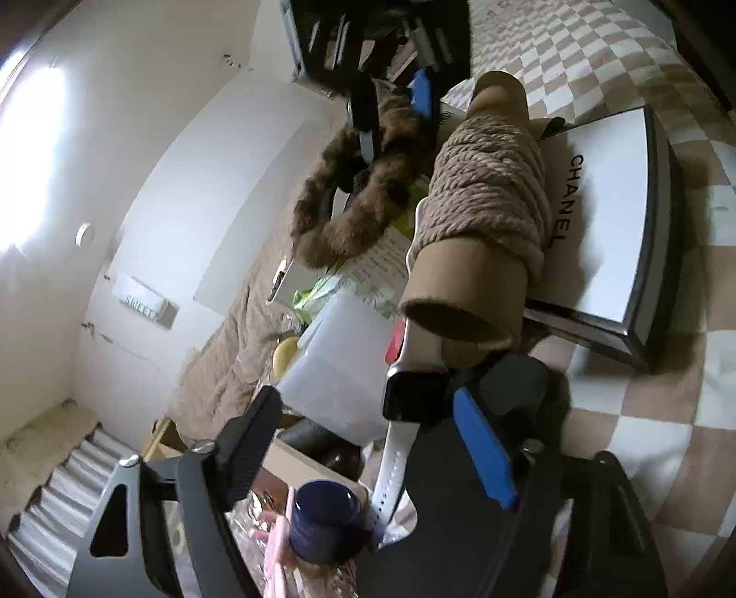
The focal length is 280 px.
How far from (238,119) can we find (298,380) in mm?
1613

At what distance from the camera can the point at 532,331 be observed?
141 mm

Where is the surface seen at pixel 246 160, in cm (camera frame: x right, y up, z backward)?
(-60.8, 79.7, -119.9)

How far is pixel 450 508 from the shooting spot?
0.112m

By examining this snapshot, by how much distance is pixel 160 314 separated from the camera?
3.342ft

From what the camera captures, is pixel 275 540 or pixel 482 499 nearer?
pixel 482 499

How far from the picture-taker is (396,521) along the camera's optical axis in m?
0.162

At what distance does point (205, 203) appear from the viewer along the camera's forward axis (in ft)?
3.731

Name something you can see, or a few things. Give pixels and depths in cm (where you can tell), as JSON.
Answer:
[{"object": "frosted plastic box", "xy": [341, 364], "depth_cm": 17.3}, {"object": "fur", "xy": [354, 203], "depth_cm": 17.3}, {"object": "dark blue jar", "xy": [322, 520], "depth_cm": 16.2}, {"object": "smartwatch", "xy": [405, 396], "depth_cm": 15.6}, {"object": "yarn-wound cardboard tube", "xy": [483, 230], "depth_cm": 8.2}, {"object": "white Chanel box", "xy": [612, 216]}]

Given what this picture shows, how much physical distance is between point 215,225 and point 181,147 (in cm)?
51.7

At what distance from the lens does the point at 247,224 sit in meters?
1.224

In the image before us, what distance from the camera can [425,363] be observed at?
148 mm

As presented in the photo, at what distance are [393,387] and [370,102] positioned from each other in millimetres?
163

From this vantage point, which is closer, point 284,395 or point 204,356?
point 284,395

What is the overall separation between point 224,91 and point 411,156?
5.719ft

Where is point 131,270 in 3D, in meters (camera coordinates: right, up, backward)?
(-1.118, 0.217, -0.996)

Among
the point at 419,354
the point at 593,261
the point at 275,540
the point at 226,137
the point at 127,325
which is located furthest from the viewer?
the point at 226,137

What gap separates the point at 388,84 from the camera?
1068 millimetres
